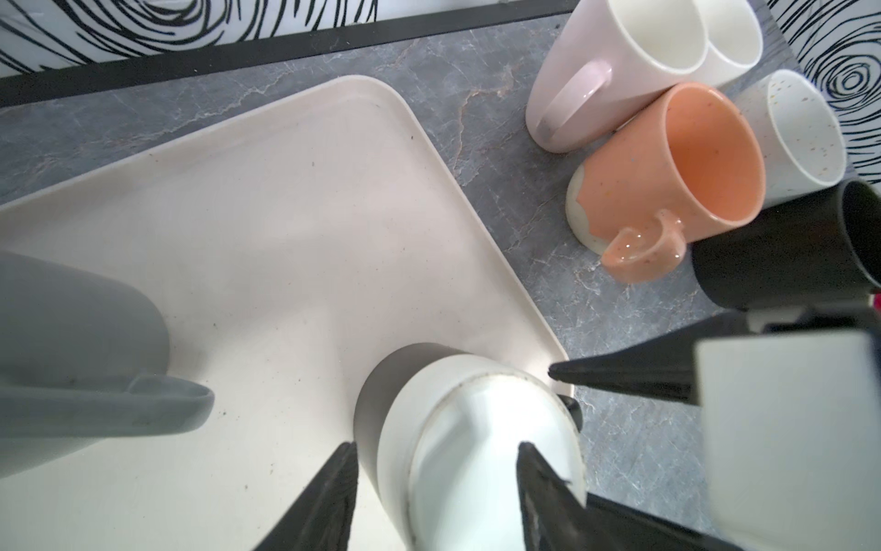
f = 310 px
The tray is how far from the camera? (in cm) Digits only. 19.5
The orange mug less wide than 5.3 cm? No
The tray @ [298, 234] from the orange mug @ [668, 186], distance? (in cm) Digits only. 22.3
